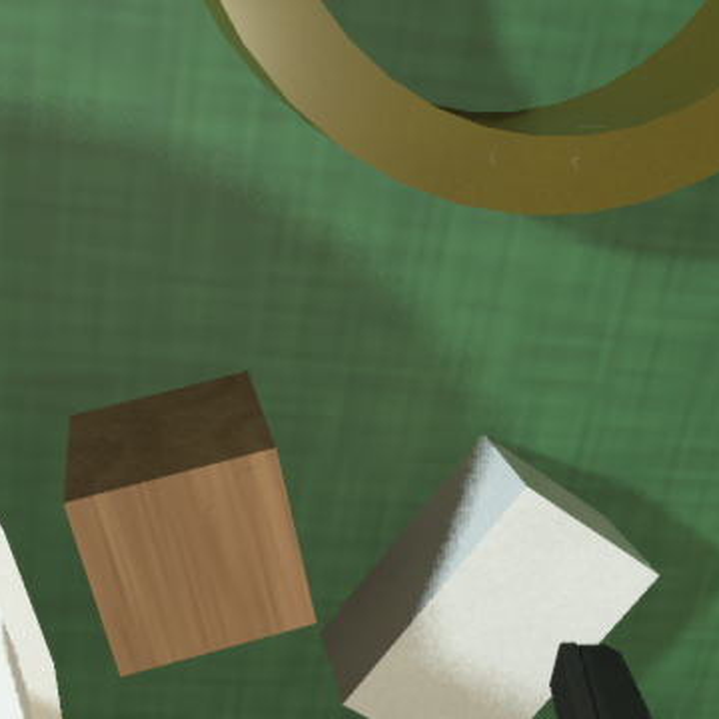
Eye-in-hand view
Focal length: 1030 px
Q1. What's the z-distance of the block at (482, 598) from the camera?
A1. Approx. 0.155 m

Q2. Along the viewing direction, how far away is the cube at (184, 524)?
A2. Approx. 0.132 m

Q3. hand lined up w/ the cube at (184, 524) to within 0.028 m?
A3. Yes

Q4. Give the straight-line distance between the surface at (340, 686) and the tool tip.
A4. Approx. 0.070 m

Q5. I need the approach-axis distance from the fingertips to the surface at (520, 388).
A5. Approx. 0.069 m

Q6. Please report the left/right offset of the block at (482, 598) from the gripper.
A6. Right by 0.039 m

